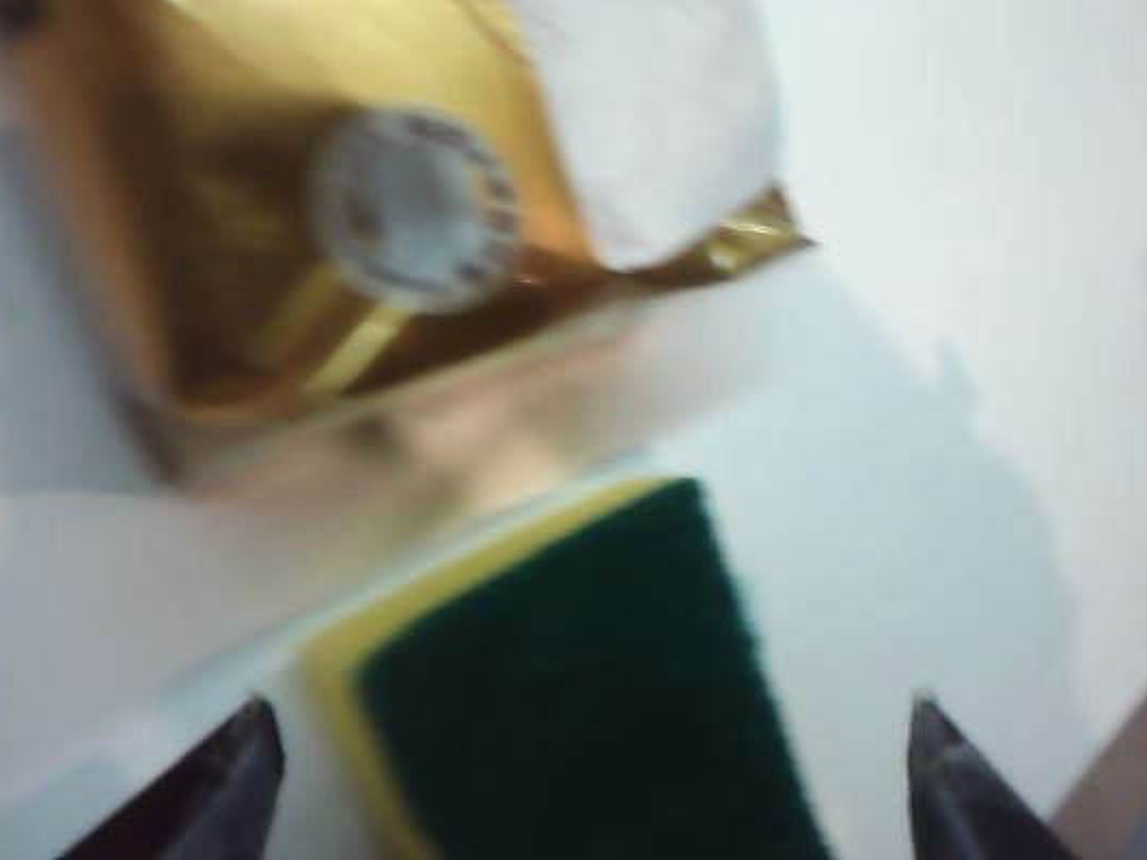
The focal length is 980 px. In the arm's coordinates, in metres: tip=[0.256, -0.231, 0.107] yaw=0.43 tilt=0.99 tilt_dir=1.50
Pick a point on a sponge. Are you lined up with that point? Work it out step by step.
Sponge: at (555, 699)
Going straight down, the gripper lands at: (392, 711)
Gap right in the image ≈ 0.026 m
Gap up in the image ≈ 0.001 m
Image right, in the arm's axes = (cos(yaw), sin(yaw)) = (cos(0.43), sin(0.43)) = (0.909, 0.417)
Image up, in the arm's axes = (-sin(yaw), cos(yaw)) = (-0.417, 0.909)
Move = gap right × image right + gap up × image up = 0.026 × (0.909, 0.417) + 0.001 × (-0.417, 0.909) = (0.023, 0.012) m
Goal = tip + move = (0.256, -0.231) + (0.023, 0.012) = (0.279, -0.219) m
Length of the move = √(0.023² + 0.012²) = 0.026 m
Lined up (within 0.02 m)? 0.026 ≥ 0.02, so no
